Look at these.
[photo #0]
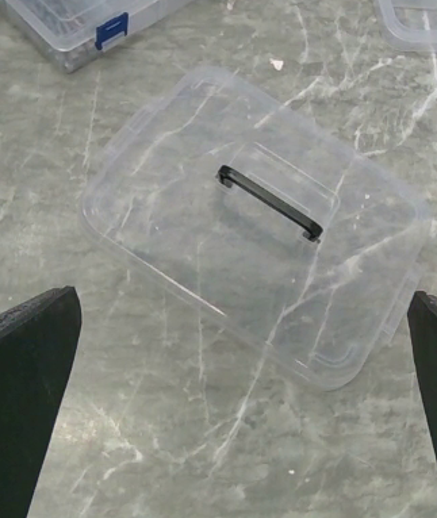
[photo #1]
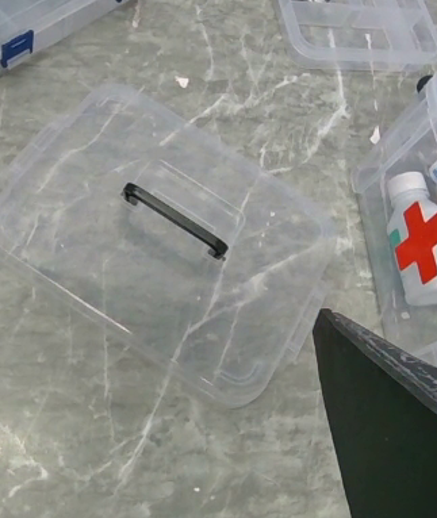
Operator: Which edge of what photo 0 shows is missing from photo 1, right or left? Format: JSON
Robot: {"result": "left"}
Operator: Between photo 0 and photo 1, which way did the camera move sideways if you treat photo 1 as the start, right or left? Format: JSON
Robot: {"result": "left"}
